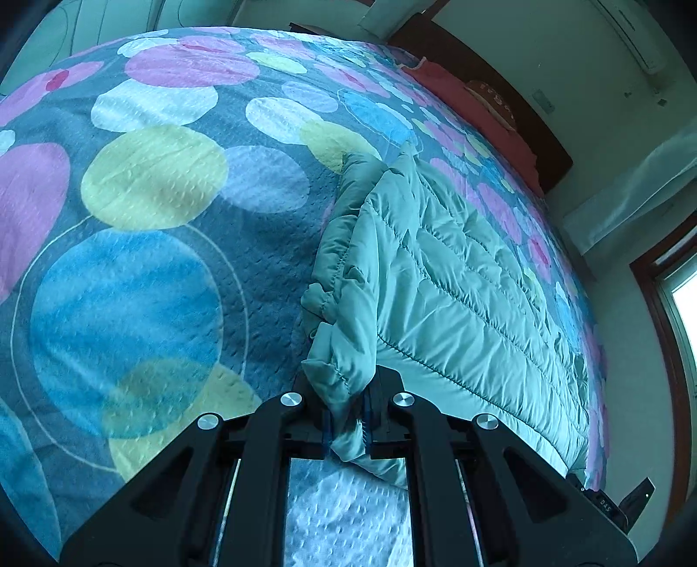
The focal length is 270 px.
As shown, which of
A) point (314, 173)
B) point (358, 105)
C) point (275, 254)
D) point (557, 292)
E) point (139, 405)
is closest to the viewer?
point (139, 405)

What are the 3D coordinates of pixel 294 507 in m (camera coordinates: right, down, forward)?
(-0.026, 0.107, 0.092)

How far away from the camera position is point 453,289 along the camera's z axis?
176 mm

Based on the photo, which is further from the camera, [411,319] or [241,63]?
[241,63]

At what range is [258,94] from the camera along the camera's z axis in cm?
22.1

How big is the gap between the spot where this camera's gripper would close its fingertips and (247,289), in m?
0.06

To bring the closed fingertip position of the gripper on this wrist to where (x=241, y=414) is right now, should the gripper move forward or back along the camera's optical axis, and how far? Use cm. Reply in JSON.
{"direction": "back", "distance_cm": 2.4}

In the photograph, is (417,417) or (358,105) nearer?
(417,417)

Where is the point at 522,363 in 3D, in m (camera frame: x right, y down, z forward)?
(0.142, 0.067, 0.179)

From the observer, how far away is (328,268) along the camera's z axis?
12.6 cm

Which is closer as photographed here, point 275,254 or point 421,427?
point 421,427

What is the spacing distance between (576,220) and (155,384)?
3.896 feet

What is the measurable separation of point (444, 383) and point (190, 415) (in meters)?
0.13

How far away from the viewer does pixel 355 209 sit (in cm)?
15.8

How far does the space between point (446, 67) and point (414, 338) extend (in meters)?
1.80

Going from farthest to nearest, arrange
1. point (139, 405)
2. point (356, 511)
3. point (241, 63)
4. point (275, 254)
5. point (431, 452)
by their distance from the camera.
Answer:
point (241, 63), point (275, 254), point (356, 511), point (139, 405), point (431, 452)

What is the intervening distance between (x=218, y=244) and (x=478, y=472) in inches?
6.15

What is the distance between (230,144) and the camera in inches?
6.80

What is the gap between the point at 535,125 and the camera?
1.22 m

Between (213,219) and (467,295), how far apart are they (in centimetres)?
17.7

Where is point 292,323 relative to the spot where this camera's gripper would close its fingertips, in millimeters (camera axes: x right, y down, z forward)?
(-31, -12, 14)

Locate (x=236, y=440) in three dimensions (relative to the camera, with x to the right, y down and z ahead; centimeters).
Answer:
(-3.2, 4.5, 6.1)

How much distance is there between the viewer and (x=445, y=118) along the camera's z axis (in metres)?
0.72

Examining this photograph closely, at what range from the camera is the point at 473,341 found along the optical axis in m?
0.16

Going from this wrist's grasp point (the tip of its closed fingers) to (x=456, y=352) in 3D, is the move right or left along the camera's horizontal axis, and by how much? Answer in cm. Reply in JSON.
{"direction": "right", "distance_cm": 6.6}

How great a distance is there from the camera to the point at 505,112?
1025mm

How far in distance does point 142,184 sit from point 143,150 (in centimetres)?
3.4
